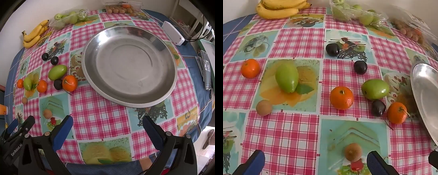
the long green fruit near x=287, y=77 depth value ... 18.8 centimeters
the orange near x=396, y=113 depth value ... 17.7 centimeters
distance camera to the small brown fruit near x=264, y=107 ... 16.5 centimeters
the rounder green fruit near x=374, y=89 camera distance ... 19.3 centimeters
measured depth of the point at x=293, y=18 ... 36.3 centimeters
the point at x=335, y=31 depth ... 31.9 centimeters
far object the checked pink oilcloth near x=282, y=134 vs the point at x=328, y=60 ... the point at x=328, y=60
